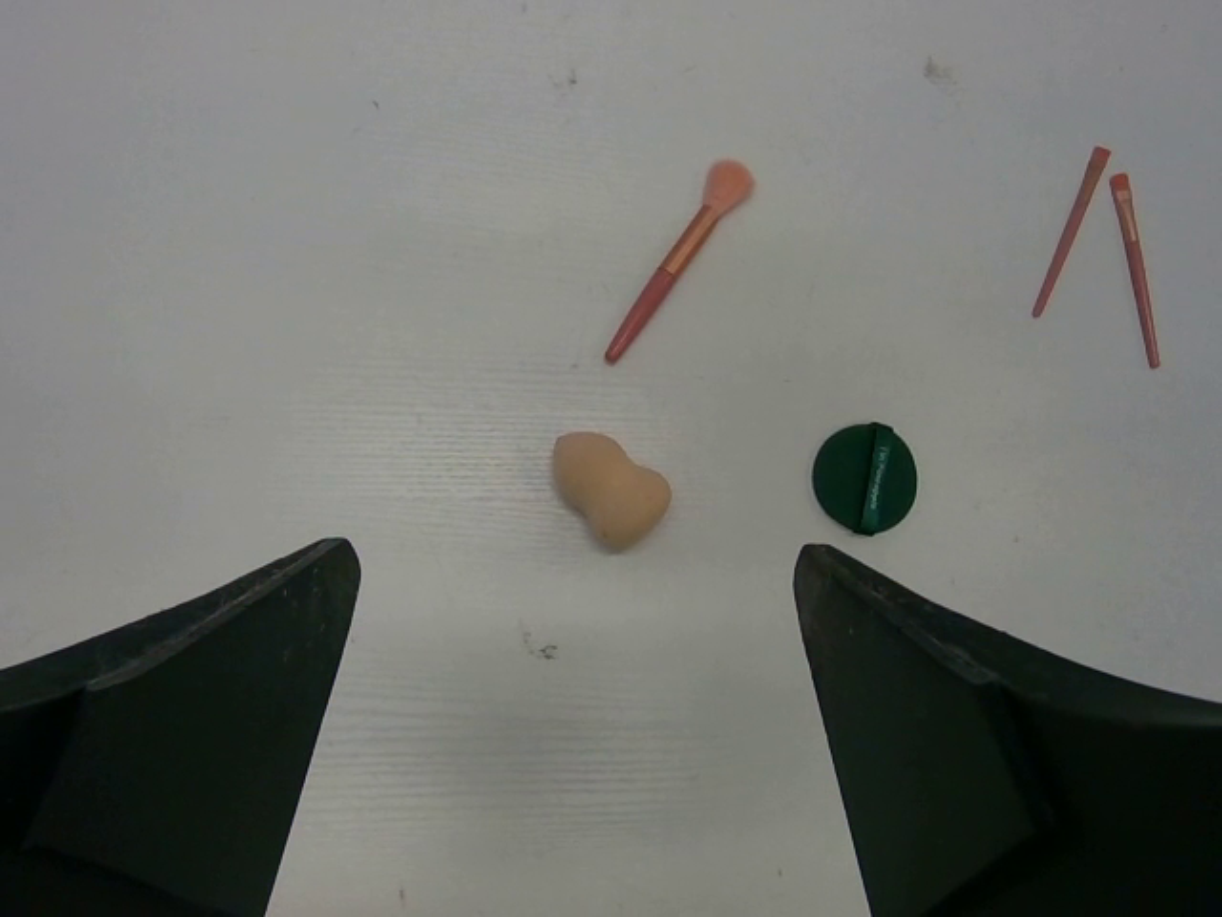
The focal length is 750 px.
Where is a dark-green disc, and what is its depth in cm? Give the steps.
Location: (863, 476)
Endpoints: (828, 439), (903, 515)
Apparent span = sqrt((903 - 828)**2 + (515 - 439)**2) = 107 px
True span ~ 5.0 cm
Distance from the camera = focal length * true span / apparent span = 750 * 5.0 / 107 = 35.0 cm
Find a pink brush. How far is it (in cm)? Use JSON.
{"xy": [728, 186], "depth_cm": 35.9}
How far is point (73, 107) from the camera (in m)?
0.337
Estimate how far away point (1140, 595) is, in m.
0.363
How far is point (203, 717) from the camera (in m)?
0.094
